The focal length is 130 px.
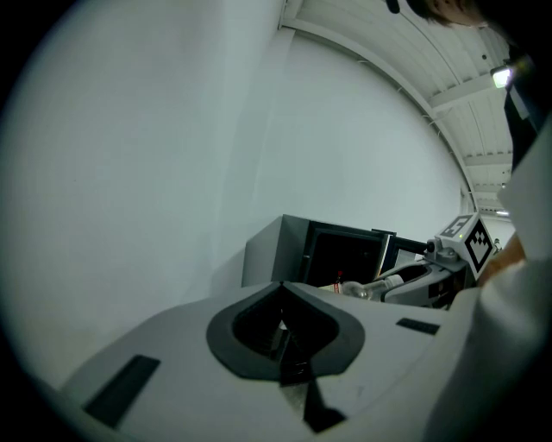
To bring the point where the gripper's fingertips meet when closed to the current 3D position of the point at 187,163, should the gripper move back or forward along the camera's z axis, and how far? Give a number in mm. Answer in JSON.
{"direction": "forward", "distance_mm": 171}

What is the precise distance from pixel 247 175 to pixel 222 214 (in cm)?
22.4

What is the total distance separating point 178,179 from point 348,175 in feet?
2.915

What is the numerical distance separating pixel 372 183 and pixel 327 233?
29.46 inches

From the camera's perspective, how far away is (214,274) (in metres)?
0.607

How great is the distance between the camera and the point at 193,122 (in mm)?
246

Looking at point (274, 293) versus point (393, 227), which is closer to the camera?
point (274, 293)

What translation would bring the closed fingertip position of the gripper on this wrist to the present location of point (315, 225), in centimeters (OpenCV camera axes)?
(10.1, -3.3, 27.0)

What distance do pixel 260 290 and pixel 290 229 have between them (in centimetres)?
46.0

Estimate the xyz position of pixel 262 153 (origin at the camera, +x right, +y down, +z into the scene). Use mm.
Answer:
(-86, -357, 663)

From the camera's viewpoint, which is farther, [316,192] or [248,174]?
[316,192]

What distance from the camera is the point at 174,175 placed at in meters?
0.243

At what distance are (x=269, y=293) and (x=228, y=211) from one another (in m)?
0.570

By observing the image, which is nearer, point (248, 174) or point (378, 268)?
point (378, 268)

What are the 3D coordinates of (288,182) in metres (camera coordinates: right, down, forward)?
(0.056, -0.202, 0.710)

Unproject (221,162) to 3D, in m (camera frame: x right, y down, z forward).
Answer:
(-0.254, -0.249, 0.525)

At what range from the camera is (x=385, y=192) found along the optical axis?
0.851 metres

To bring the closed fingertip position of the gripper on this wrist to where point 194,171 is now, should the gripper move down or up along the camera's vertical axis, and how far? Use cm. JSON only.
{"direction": "up", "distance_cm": 19.1}

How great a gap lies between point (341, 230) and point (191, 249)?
0.495 m

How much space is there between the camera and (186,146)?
25.6 cm

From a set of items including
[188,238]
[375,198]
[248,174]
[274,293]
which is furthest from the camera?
[375,198]

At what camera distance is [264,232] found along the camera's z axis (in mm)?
716

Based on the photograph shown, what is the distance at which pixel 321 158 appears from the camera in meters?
0.731

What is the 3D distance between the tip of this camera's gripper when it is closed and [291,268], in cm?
37.2

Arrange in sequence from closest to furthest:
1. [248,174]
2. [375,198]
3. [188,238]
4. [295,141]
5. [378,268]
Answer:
[188,238]
[378,268]
[248,174]
[295,141]
[375,198]

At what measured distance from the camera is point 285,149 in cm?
68.5

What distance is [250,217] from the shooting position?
690 millimetres
